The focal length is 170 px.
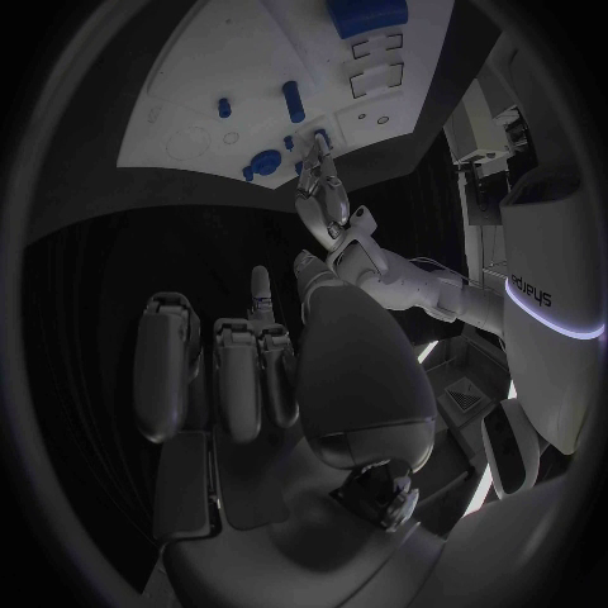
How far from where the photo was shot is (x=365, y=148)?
339 millimetres

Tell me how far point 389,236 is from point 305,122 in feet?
3.82

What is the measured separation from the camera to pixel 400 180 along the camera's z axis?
1.04 m

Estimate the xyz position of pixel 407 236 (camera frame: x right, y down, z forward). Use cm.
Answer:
(82.8, -41.4, 112.3)

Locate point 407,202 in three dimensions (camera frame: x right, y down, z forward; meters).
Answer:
(0.827, -0.625, 1.071)

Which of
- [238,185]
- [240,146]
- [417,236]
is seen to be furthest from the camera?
[417,236]

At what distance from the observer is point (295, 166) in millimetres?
352

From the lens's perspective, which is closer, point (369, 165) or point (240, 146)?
point (240, 146)

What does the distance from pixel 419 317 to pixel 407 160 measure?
3.756 ft

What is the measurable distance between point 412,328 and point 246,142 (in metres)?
1.54

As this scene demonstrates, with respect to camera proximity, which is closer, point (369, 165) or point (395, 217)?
point (369, 165)

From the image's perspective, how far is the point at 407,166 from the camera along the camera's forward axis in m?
0.48

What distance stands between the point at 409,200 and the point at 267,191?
1175 mm

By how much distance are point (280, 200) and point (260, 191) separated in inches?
5.99

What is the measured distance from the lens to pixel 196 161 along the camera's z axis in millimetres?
209

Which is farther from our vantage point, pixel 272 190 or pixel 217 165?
pixel 272 190

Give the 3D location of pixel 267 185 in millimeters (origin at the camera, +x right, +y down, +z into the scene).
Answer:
(-87, -258, 418)

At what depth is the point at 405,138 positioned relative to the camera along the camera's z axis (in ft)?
0.96

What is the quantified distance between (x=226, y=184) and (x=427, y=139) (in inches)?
20.45

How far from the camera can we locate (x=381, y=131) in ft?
0.84

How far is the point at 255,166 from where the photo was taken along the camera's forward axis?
28.0cm

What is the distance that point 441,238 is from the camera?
104.3 cm

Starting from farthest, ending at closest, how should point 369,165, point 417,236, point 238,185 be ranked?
1. point 417,236
2. point 369,165
3. point 238,185
